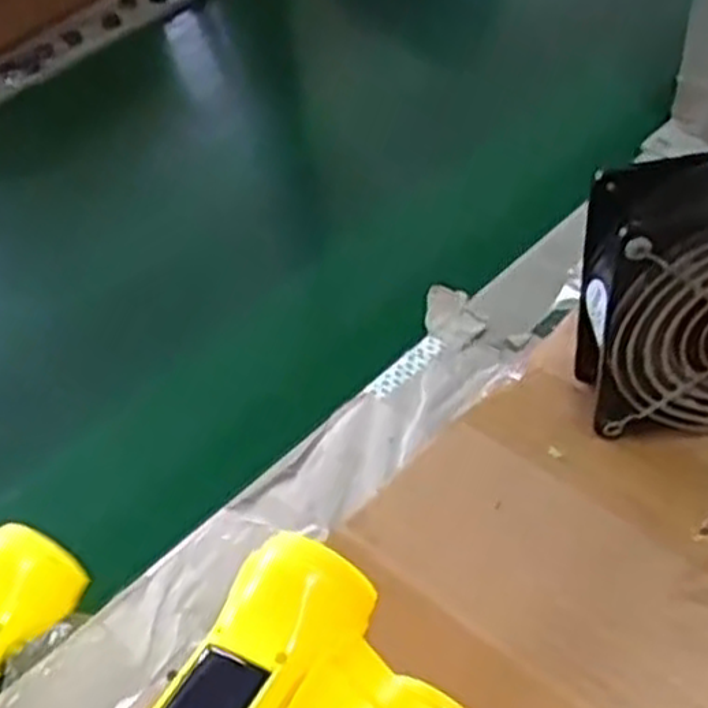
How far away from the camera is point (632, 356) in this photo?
39.3cm

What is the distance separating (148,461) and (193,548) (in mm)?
663

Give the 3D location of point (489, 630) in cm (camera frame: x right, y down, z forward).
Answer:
(5.5, 11.2, 37.7)

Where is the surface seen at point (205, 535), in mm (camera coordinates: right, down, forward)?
(-67, 83, 428)

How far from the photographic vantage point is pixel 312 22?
132.2 cm

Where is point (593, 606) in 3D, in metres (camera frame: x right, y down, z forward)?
(0.097, 0.102, 0.378)

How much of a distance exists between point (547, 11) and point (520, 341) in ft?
2.609

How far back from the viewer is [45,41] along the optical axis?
76.8 centimetres

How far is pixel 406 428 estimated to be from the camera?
45.6 centimetres

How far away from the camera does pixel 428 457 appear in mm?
440

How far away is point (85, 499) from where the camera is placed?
3.370ft

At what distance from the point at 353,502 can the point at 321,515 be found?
1.6 centimetres

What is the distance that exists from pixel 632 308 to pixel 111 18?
0.573m

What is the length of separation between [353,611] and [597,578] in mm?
118

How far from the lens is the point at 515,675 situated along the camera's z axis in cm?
36.2

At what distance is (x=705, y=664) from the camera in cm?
35.4

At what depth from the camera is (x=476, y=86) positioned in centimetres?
136.4

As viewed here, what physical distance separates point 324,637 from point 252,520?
0.120 meters
